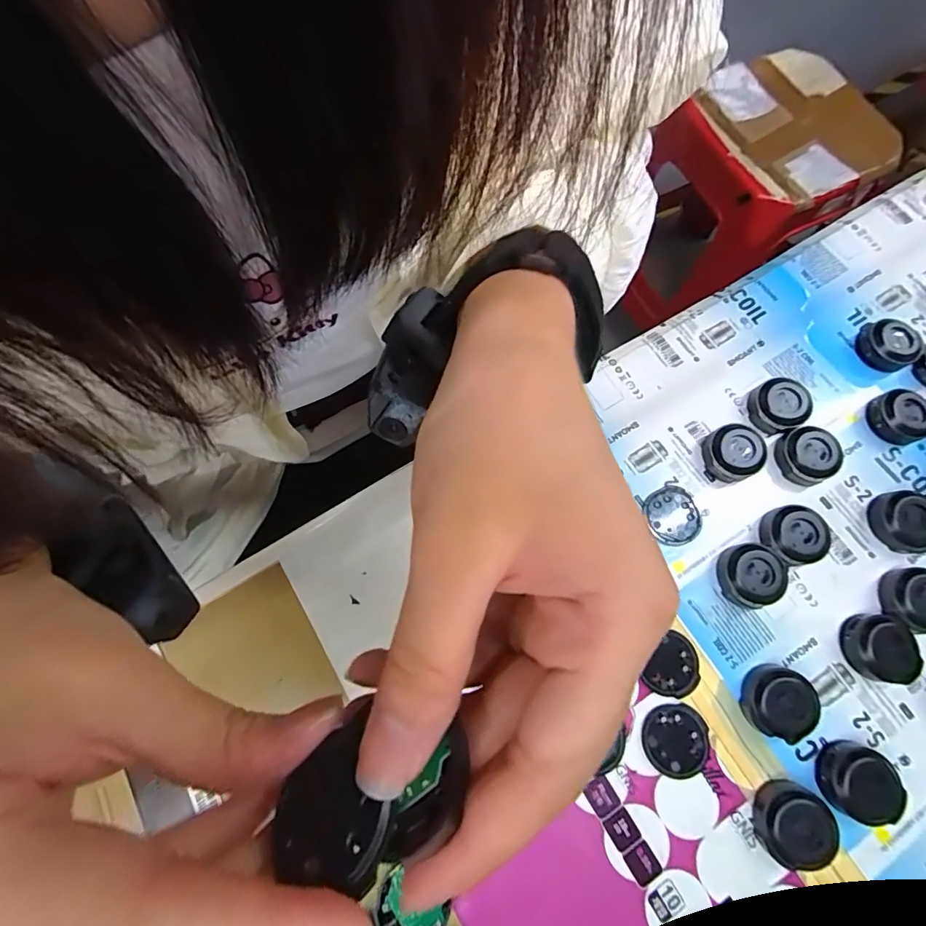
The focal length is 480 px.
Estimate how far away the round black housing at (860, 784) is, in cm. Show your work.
Endpoints: (816, 783), (903, 784)
Physical span ≈ 3.8 cm
Apparent span = √((903 - 816)² + (784 - 783)²) = 87 px
Depth = focal length · physical span / apparent span = 480 · 3.8 / 87 = 21.0 cm
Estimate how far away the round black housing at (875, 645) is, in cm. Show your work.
Endpoints: (840, 649), (919, 649)
Physical span ≈ 3.7 cm
Apparent span = 919 - 840 = 79 px
Depth = focal length · physical span / apparent span = 480 · 3.7 / 79 = 22.5 cm
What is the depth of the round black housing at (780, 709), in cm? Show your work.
Endpoints: (739, 705), (821, 705)
Physical span ≈ 3.7 cm
Apparent span = 821 - 739 = 82 px
Depth = focal length · physical span / apparent span = 480 · 3.7 / 82 = 21.7 cm
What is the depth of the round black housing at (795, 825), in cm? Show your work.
Endpoints: (794, 782), (794, 871)
Physical span ≈ 3.8 cm
Apparent span = 871 - 782 = 89 px
Depth = focal length · physical span / apparent span = 480 · 3.8 / 89 = 20.5 cm
